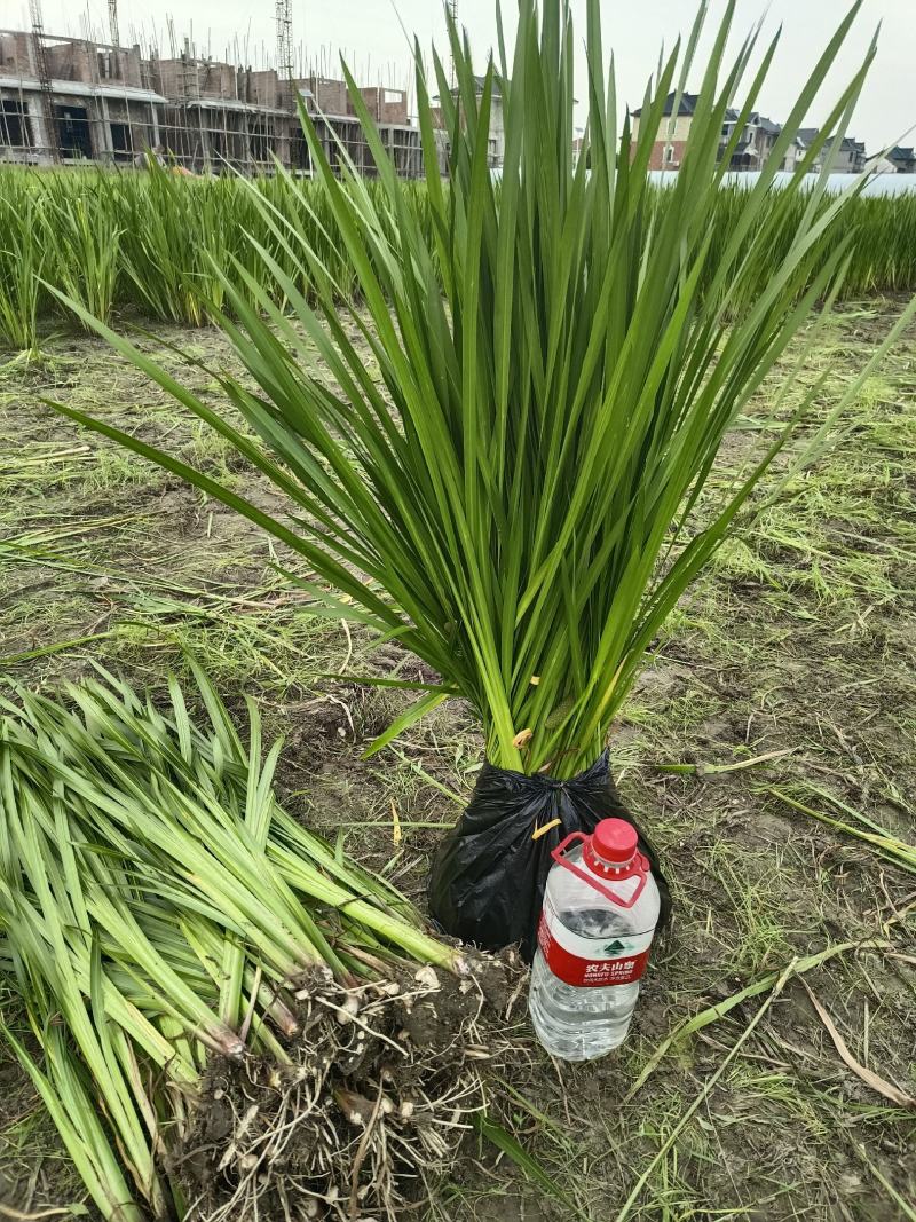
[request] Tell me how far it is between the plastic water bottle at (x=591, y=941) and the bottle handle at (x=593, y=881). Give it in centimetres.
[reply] approx. 8 cm
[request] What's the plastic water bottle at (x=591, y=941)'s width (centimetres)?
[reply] approx. 14 cm
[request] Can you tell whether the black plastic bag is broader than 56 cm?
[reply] no
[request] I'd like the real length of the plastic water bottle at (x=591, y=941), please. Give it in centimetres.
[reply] approx. 30 cm
